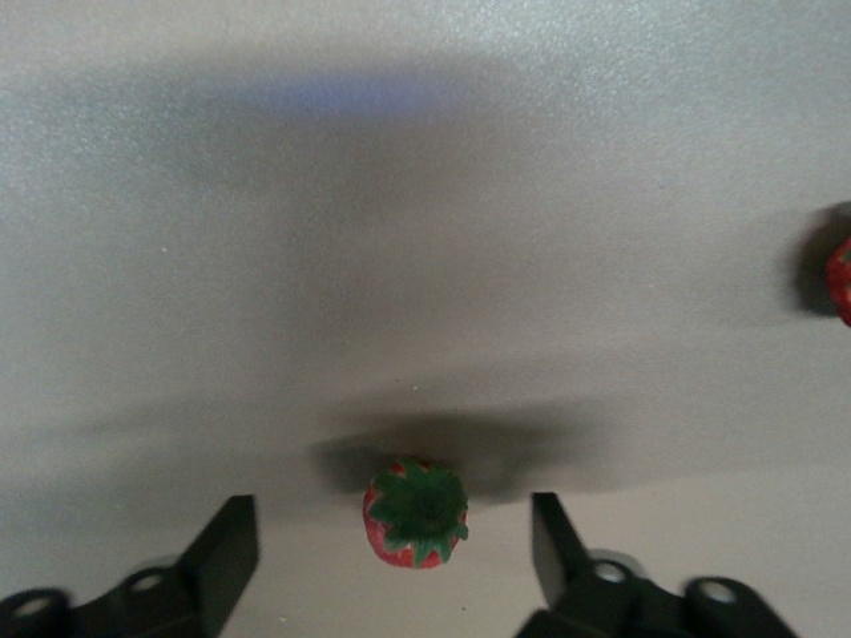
> How far into the scene is the strawberry at (415, 501), counting from the camera, in cm? Tell me briefly.
Somewhere near 15.3cm.
> Grasp planning: width of the strawberry at (415, 501), in cm? Tell me briefly.
Close to 3.1cm.
